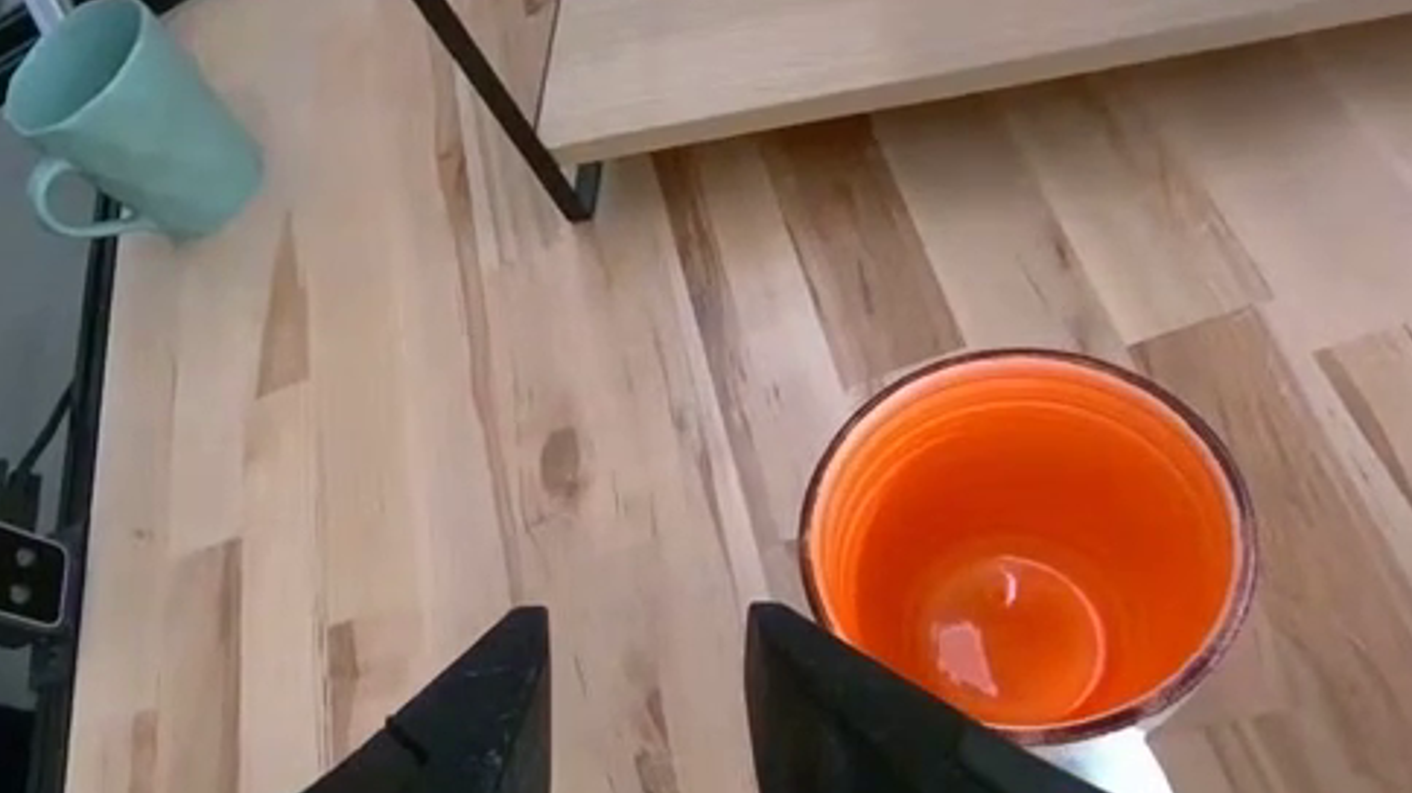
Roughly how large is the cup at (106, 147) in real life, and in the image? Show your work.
Actual size ≈ 10.8 cm
Opposite edges: (32, 203), (203, 76)
Size in pixels = √((203 - 32)² + (203 - 76)²) = 213 px
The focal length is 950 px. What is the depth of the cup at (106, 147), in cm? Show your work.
Depth = focal length · actual size / size in pixels = 950 · 10.8 / 213 = 48.2 cm
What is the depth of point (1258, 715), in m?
0.253
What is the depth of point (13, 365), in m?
2.032
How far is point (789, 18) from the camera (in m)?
0.357
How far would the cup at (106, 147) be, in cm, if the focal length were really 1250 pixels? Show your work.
Depth = focal length · actual size / size in pixels = 1250 · 10.8 / 213 = 63.4 cm
